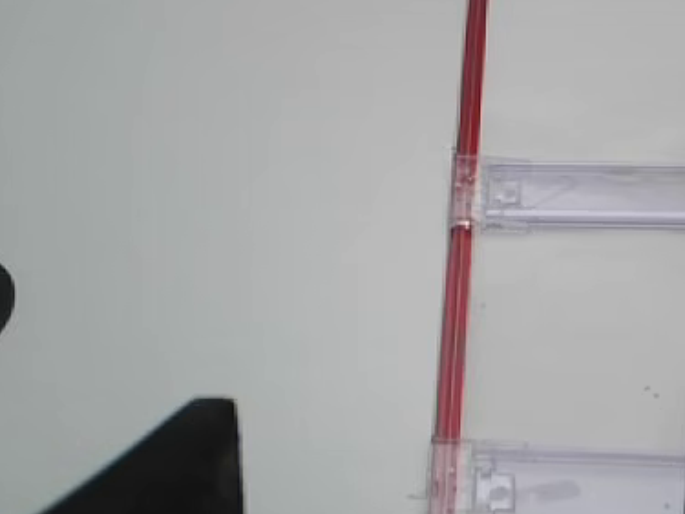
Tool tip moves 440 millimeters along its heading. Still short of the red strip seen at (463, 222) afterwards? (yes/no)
no
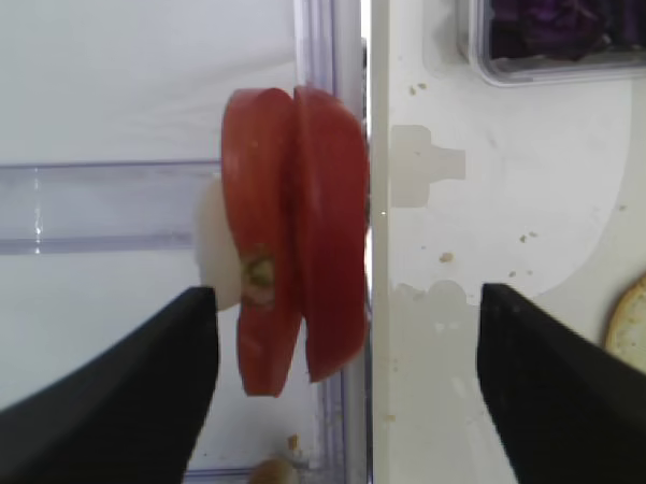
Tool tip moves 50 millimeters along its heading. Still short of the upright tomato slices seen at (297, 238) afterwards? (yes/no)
no
